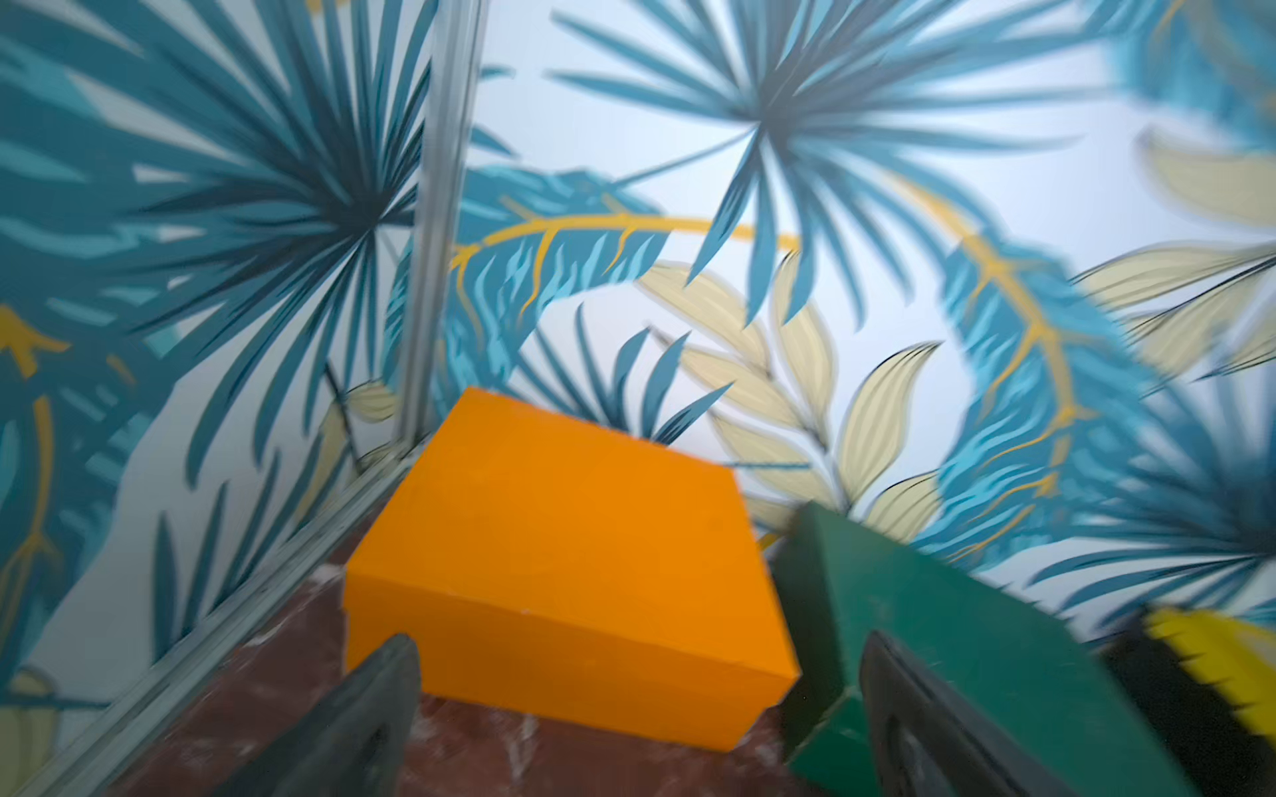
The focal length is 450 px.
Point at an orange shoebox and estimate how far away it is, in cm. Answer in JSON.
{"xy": [560, 557], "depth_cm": 35.9}
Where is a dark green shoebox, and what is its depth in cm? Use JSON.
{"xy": [857, 585], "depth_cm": 46.6}
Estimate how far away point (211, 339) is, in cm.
30.6
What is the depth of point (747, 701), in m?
0.366
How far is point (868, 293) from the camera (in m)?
0.509
